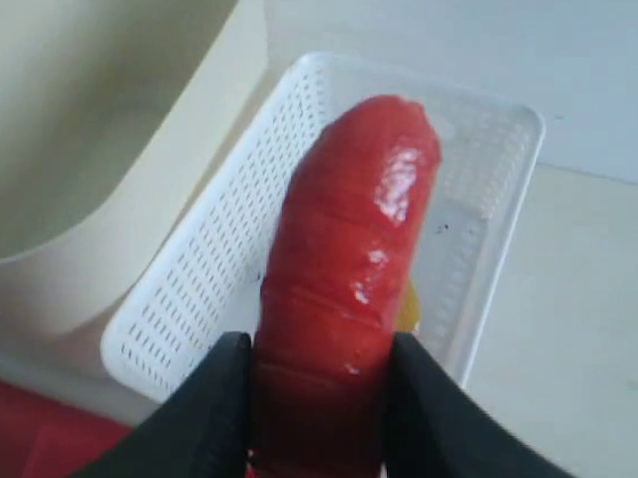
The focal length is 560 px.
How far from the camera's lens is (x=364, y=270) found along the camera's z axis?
0.096 m

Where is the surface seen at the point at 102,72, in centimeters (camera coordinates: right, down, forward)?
(-16.4, -12.6, 42.3)

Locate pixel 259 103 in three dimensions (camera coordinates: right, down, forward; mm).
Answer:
(-36, -82, 338)

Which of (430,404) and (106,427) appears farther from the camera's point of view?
(106,427)

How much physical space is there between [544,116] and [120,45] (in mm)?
302

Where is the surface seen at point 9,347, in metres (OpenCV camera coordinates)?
(-0.172, 0.060, 0.318)

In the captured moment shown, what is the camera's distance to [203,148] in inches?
10.97

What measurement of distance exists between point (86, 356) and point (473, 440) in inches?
9.96

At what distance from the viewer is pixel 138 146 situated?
41.3 cm

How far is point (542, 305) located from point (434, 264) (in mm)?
65

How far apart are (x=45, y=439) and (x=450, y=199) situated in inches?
10.63

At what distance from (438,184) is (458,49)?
8.4 cm

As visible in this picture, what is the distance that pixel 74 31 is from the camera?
38.7 cm

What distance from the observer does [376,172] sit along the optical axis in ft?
0.320

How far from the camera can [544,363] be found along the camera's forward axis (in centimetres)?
31.5

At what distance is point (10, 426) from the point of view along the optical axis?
29.8 centimetres

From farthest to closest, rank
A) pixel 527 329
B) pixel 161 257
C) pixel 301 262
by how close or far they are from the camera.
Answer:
pixel 527 329 > pixel 161 257 > pixel 301 262

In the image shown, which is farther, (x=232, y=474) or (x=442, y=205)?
(x=442, y=205)

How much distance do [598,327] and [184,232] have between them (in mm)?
235

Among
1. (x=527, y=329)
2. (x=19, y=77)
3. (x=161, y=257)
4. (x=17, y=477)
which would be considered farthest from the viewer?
(x=19, y=77)

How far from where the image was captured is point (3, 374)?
12.72 inches

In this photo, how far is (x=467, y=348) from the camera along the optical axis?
0.232 metres

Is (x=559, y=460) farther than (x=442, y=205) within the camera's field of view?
No
